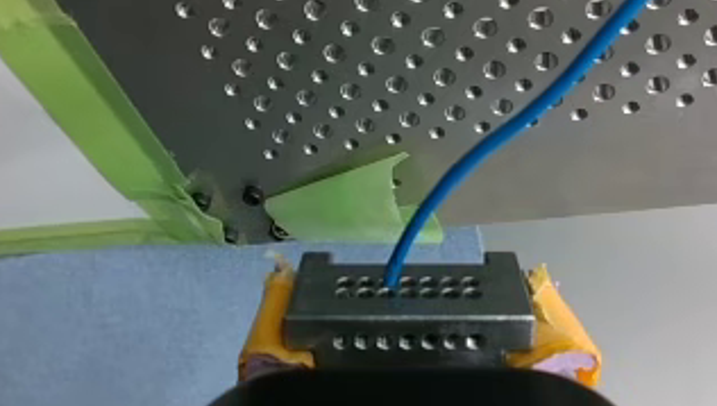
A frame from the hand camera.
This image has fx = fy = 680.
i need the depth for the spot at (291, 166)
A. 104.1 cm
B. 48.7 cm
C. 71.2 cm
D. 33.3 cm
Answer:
D.
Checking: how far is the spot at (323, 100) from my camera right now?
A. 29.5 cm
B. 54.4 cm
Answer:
A.
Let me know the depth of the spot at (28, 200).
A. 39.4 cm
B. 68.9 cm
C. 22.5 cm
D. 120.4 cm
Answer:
A.
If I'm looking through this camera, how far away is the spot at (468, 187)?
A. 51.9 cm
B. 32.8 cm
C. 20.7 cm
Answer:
B.
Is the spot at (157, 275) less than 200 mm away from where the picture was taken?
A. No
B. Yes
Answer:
A.
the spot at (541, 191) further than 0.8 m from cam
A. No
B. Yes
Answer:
A.
